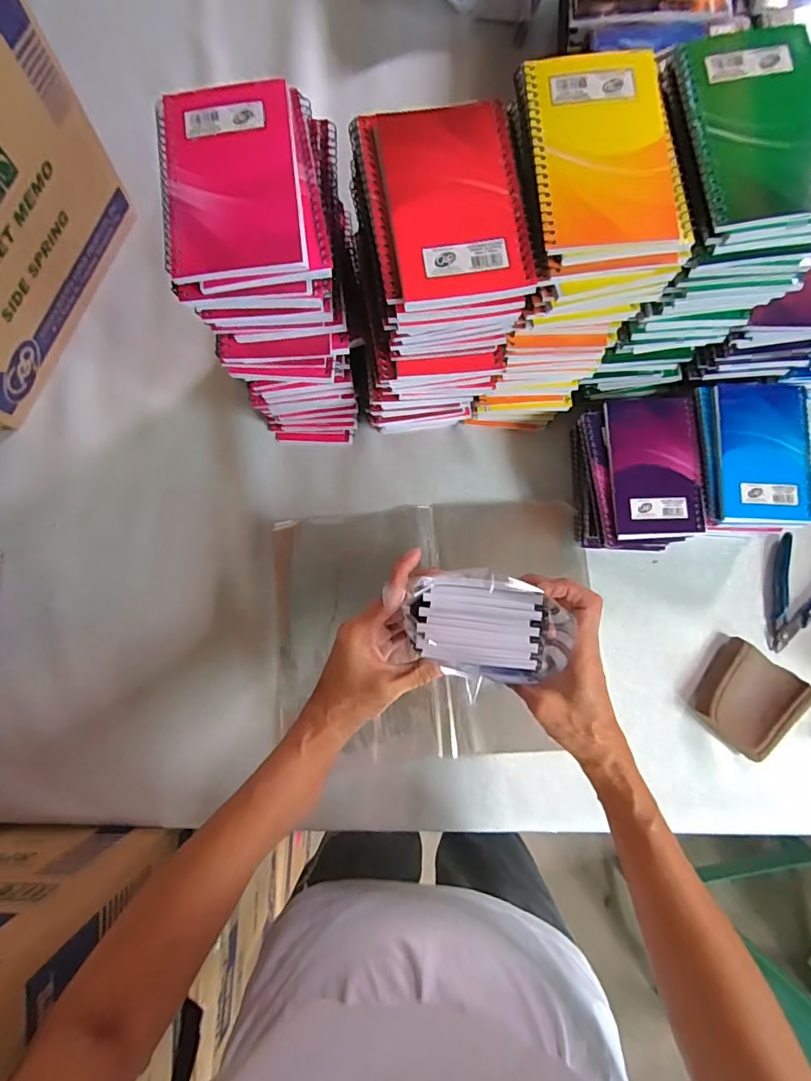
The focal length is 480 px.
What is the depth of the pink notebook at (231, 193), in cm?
30.3
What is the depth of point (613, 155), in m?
0.29
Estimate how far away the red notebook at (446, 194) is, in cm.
30.0
